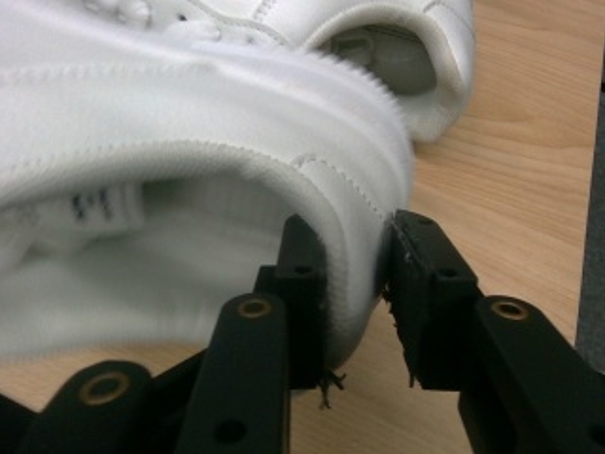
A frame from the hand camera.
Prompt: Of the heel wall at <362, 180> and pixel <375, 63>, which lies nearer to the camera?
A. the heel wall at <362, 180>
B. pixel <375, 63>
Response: A.

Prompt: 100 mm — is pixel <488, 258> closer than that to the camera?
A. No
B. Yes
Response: A.

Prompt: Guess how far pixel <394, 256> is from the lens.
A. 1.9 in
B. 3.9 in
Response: B.

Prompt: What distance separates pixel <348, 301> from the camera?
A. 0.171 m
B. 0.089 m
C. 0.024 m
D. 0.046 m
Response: B.

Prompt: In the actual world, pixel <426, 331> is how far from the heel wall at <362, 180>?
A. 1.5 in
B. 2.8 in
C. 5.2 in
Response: A.

